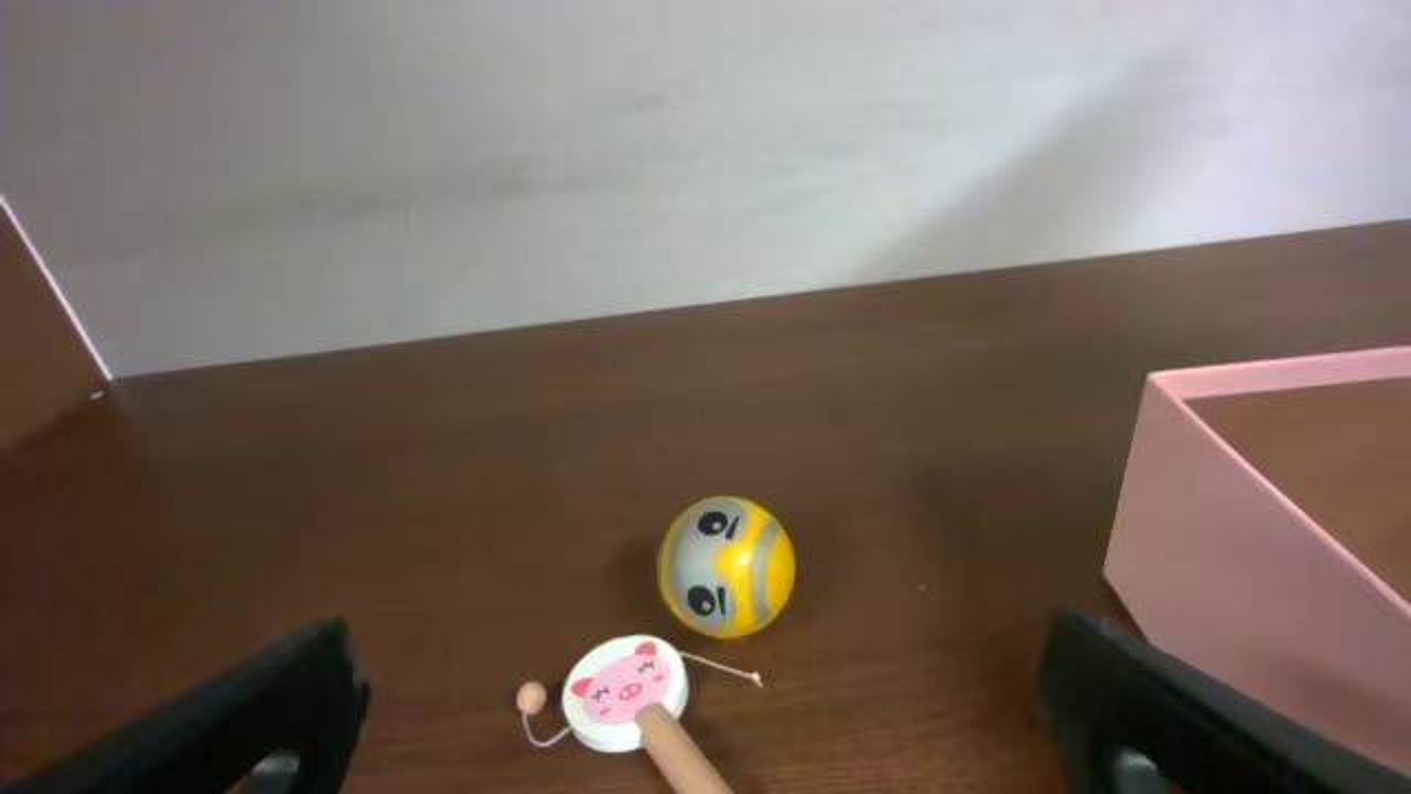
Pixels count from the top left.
**Question:** If the gripper fingers can only open to 0.022 meters, is the yellow face ball too wide to fit between them?
**Answer:** yes

**Question:** Which way, up or down in the image, would the wooden handle have to slide to end up at the yellow face ball?
**Answer:** up

**Question:** In this photo, which way must the yellow face ball travel vertically to reach the pig-faced rattle drum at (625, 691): up or down?
**Answer:** down

